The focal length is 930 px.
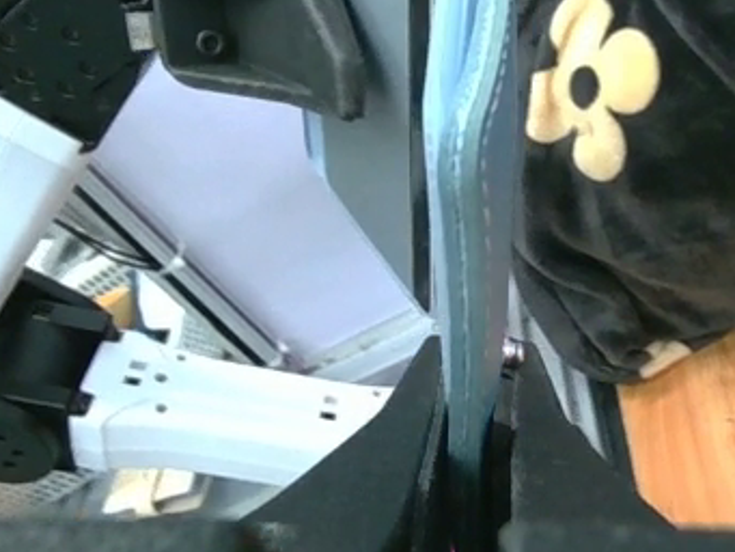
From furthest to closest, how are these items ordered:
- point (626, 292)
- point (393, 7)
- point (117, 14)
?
point (626, 292) → point (117, 14) → point (393, 7)

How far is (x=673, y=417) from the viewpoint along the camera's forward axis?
2.024 ft

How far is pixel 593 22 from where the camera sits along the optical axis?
0.53 m

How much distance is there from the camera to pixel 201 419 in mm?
503

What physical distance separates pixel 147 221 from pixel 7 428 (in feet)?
1.14

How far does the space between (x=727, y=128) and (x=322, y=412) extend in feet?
0.91

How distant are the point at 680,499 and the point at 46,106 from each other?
1.412 feet

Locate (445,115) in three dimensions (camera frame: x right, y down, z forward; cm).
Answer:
(0.8, -1.5, 8.7)

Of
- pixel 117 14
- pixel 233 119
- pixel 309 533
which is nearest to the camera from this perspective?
pixel 309 533

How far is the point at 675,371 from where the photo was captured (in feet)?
2.11

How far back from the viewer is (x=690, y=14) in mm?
490

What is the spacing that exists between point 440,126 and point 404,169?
0.09 meters

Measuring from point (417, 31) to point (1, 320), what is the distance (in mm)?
403

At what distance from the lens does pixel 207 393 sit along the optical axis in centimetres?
51.3

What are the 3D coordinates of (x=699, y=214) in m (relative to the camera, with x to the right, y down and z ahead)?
(0.201, -0.037, 0.537)

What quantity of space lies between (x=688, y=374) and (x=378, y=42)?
53.0 centimetres

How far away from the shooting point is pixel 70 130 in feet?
1.26

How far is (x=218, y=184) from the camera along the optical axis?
0.79 m

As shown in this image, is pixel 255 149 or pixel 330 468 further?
pixel 255 149

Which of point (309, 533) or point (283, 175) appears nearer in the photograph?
point (309, 533)

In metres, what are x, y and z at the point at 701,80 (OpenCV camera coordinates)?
(0.188, -0.110, 0.496)

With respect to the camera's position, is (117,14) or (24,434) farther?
(24,434)

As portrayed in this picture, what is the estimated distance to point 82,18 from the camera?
0.34 m
